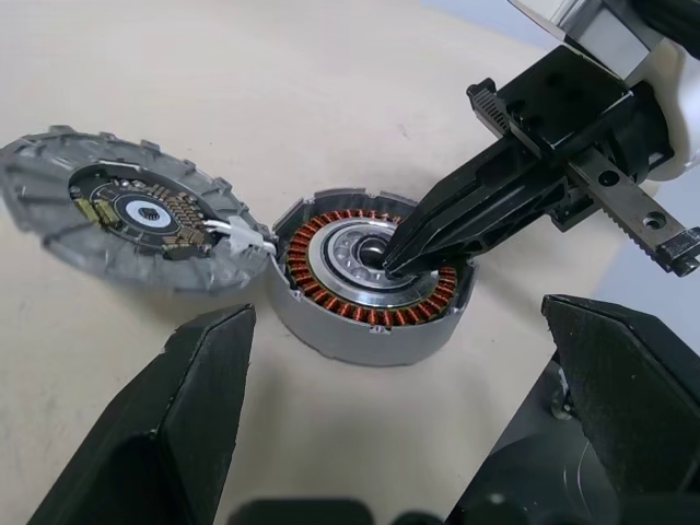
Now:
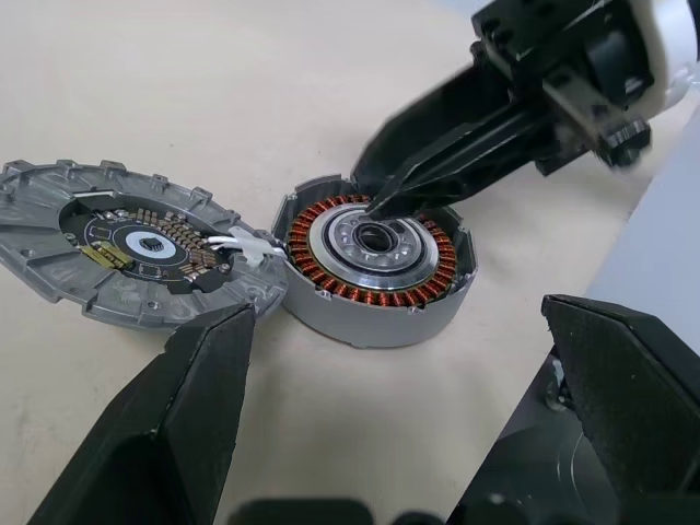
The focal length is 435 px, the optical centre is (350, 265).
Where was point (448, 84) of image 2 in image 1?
moved
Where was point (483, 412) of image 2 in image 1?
[481, 420]
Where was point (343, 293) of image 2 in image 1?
moved
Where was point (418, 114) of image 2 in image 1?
moved
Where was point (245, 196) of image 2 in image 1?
[261, 201]
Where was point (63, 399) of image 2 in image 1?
[87, 388]
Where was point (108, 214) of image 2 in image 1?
moved
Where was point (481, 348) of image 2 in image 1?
[482, 358]
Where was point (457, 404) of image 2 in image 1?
[457, 410]
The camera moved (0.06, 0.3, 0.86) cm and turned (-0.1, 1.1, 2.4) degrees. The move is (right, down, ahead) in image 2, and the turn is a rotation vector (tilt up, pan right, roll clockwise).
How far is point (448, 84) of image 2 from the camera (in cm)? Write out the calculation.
Same point in image 1: it moved, so can't triangulate
Depth ≈ 16.7 cm
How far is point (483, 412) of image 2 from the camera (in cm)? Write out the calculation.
Same point in image 1: (481, 420)
Lens distortion: small
With the camera's turn undone = (481, 420) rotated by (0.1, -1.1, -2.4) degrees = (478, 413)
Disparity in x = 478 − 483 = -5 px, too small to triangulate
Depth ≈ 16.8 cm
